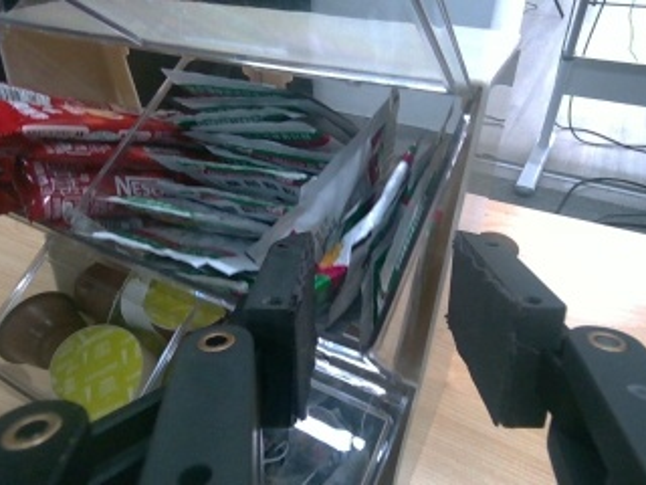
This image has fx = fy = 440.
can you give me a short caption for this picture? an open robot gripper reaches toward a clear organizer filled with drink packets and pods.
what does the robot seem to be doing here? reaching for a packet in the organizer
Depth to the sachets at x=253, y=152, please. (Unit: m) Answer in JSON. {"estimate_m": 0.189}
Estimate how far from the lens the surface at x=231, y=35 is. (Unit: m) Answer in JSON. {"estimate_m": 0.195}
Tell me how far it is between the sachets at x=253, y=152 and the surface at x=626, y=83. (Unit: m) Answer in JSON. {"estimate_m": 1.815}
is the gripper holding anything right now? nothing clearly, its jaws are open
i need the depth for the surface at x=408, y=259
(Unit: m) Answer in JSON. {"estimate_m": 0.131}
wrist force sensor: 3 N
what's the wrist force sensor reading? the wrist force sensor reads 3 N.
